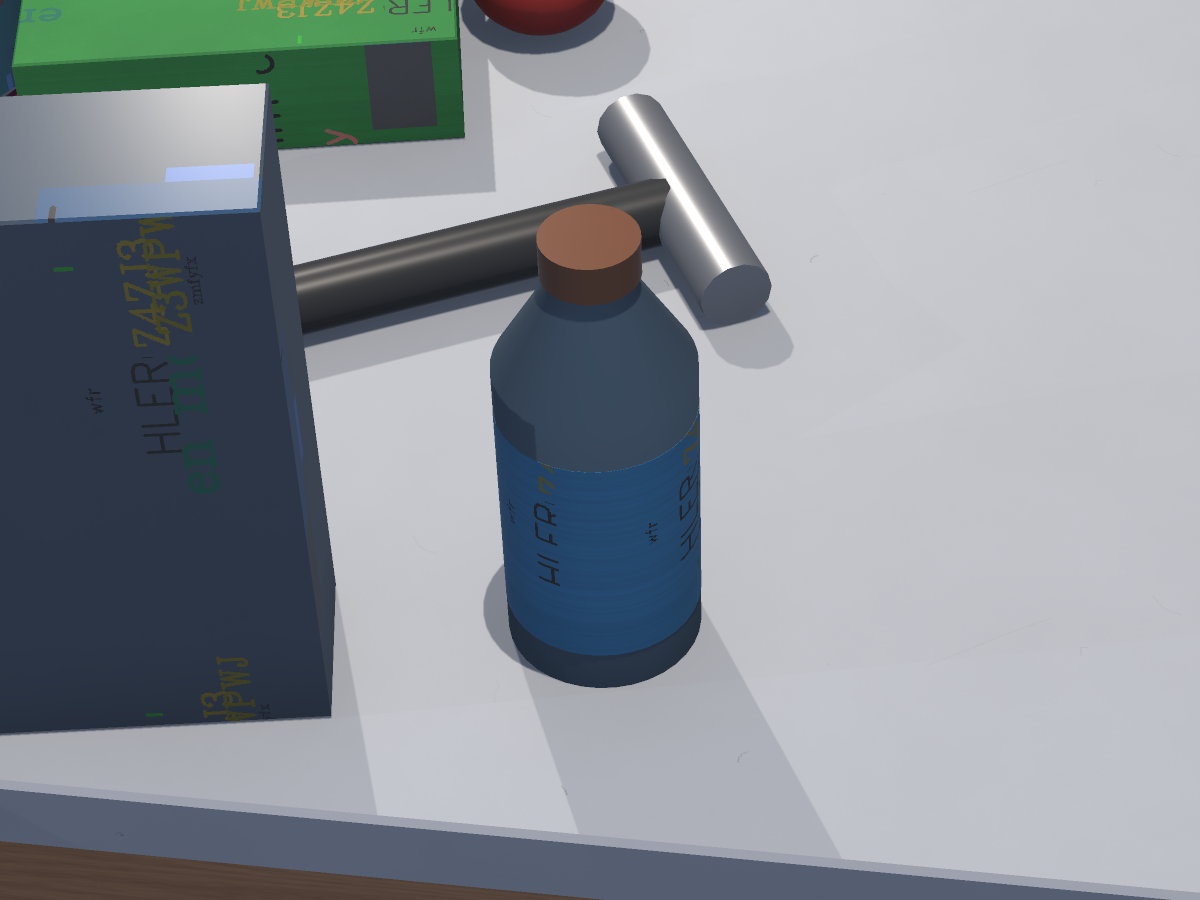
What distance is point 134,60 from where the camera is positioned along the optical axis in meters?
1.077

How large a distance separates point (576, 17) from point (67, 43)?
0.659 ft

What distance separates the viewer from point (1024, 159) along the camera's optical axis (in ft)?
3.580

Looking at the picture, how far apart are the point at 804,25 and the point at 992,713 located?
14.79 inches

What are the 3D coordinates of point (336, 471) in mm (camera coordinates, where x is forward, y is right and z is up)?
(976, -90, -7)

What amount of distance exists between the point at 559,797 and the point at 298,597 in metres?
0.100

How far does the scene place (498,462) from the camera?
86.3cm

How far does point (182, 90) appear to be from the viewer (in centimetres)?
79.7

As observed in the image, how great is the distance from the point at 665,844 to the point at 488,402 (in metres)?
0.207

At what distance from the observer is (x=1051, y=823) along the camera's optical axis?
0.854m

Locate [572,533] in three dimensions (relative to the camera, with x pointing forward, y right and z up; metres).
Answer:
(0.854, -0.008, -0.025)

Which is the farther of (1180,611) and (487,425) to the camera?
(487,425)

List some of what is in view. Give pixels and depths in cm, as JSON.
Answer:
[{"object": "bottle", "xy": [598, 461], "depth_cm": 83.3}]

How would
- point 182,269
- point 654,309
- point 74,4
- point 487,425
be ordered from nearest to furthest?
1. point 182,269
2. point 654,309
3. point 487,425
4. point 74,4

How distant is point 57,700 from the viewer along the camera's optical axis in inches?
34.74

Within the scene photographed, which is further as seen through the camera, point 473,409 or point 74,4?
point 74,4

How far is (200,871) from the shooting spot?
67.18 inches

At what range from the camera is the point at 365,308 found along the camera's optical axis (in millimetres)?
1019
